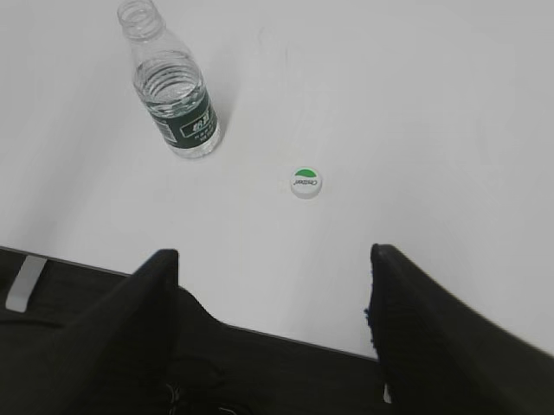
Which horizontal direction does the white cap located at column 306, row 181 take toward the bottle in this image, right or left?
Left
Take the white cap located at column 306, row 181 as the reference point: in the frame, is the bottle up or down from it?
Up
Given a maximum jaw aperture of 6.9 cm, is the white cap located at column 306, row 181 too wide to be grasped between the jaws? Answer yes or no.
No
